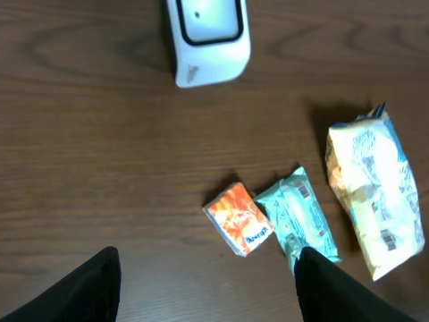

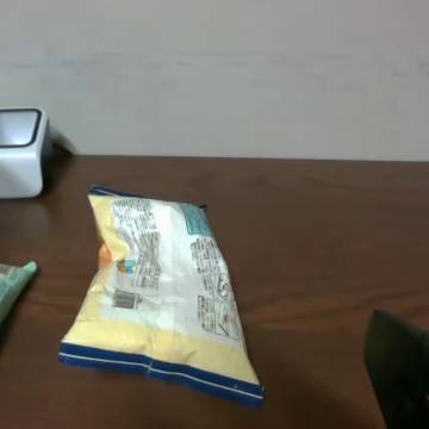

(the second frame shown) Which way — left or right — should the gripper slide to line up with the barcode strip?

Left

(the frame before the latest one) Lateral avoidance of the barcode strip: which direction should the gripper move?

Left

